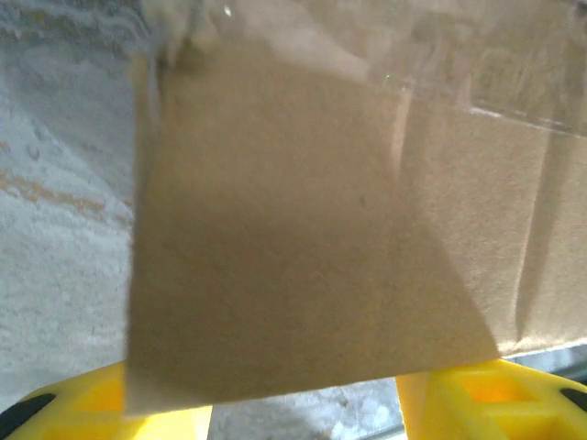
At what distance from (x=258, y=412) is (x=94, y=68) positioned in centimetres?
22.5

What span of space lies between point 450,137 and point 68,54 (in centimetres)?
18.2

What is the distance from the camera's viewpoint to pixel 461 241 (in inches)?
2.96

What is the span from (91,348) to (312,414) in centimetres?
15.4

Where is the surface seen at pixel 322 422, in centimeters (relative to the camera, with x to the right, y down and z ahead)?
(1.8, 14.7, 26.0)

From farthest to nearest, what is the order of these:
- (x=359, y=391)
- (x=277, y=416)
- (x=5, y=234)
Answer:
(x=359, y=391) > (x=277, y=416) > (x=5, y=234)

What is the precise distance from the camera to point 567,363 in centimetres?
37.1

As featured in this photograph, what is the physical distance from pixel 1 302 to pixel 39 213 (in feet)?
0.155

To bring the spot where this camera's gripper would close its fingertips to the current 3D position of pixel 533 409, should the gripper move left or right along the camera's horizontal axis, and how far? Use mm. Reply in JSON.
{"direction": "right", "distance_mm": 36}

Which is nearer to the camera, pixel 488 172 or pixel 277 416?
pixel 488 172

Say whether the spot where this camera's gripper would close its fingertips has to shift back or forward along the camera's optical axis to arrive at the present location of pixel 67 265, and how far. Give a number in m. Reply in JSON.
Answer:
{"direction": "forward", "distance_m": 0.090}

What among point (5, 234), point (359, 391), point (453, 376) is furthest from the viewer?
point (359, 391)

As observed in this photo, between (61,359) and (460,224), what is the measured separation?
20.8 cm

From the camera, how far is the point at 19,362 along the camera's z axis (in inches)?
7.13

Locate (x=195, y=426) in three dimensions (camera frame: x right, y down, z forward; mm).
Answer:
(-22, 45, 78)

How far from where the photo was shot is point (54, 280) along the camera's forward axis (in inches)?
7.16

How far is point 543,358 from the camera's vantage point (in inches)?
13.96

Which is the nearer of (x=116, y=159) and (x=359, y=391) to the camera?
(x=116, y=159)

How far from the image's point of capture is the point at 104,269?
0.190 m

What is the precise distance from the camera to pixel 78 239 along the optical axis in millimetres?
183

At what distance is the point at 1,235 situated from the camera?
17.0 centimetres

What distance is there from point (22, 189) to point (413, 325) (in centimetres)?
18.8

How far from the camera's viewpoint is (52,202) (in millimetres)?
177

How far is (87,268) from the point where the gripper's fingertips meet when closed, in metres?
0.146

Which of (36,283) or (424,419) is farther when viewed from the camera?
(36,283)

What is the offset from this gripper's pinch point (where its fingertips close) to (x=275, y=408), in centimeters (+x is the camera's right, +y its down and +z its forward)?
(-1.7, 9.3, 15.0)

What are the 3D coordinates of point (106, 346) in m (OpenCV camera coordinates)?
(-0.105, 0.070, 0.196)
